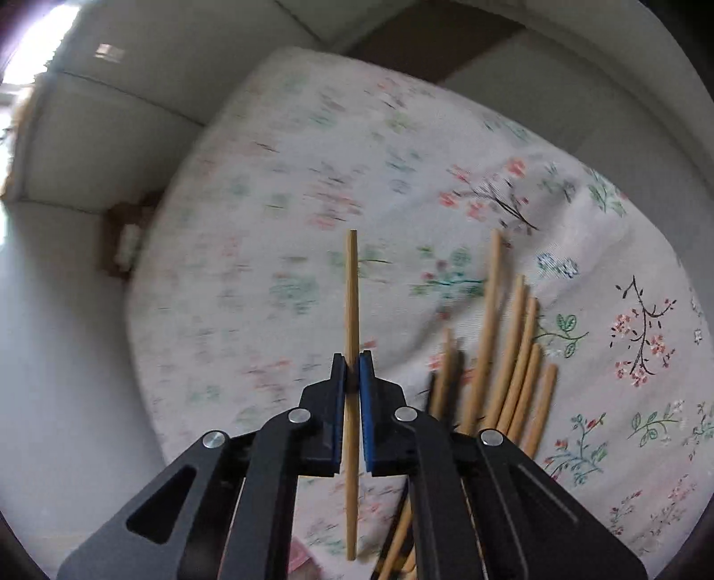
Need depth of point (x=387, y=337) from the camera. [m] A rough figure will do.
Its depth is about 0.16 m.
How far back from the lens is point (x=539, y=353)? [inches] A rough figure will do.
Somewhere near 4 in.
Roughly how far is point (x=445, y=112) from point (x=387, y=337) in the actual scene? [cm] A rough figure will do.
Best guess: 15 cm.
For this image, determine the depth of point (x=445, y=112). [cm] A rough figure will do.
I'd estimate 14 cm.
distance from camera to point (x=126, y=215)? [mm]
Point (x=126, y=215) sits about 495 mm away.
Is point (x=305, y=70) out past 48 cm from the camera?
No
